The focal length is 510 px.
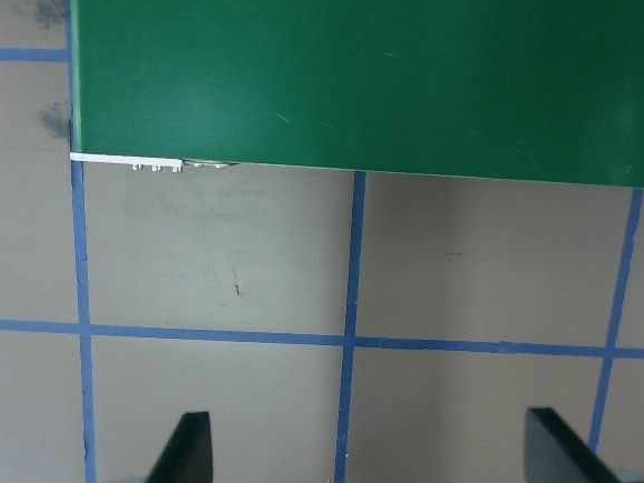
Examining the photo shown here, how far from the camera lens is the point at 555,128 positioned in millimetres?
359

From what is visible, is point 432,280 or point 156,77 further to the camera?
point 432,280

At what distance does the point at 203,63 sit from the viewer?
0.351m

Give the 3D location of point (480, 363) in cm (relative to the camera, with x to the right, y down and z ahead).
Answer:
(14.6, 11.3, 47.4)

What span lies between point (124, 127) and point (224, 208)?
11.3cm

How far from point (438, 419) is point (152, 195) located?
0.331 m

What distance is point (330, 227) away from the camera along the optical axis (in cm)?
44.7

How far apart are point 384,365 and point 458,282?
0.335 feet

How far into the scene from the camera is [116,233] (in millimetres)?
450

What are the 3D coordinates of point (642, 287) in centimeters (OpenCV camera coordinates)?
(28.8, 4.1, 45.8)

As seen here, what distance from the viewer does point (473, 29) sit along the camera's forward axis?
1.138 ft

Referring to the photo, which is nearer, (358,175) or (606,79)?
(606,79)

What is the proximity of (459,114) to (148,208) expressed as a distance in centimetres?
26.8

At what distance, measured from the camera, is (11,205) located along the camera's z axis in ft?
1.458

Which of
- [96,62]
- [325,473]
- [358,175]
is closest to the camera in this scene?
[96,62]

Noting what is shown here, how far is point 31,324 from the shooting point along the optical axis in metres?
0.468

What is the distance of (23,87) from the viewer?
1.388 ft

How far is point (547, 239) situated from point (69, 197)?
1.369 feet

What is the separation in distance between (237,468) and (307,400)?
9.8cm

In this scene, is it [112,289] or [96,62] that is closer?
[96,62]

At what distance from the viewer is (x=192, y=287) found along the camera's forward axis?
1.508 ft

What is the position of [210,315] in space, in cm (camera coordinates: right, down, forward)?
(-10.1, 6.7, 46.5)

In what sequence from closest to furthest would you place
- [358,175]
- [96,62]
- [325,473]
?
[96,62], [358,175], [325,473]
